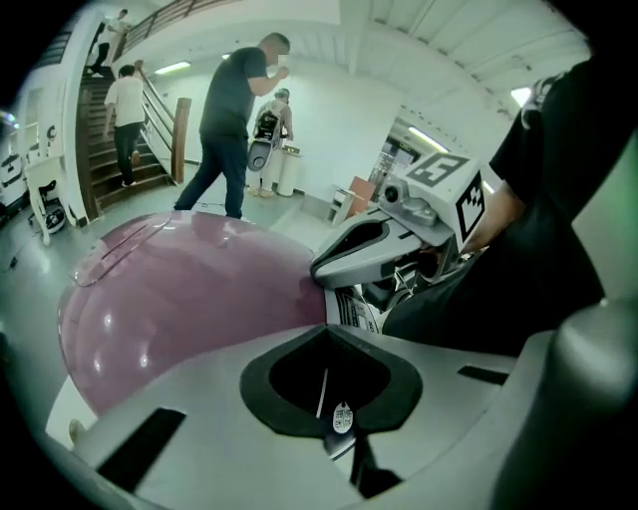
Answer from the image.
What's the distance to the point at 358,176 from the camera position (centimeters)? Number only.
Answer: 262.8
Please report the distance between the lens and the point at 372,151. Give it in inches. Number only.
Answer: 93.2
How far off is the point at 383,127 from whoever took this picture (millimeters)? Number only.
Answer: 2106
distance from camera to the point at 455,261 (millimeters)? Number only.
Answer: 123
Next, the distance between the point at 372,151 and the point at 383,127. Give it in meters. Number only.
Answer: 0.491
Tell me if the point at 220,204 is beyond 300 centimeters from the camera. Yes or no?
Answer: No.
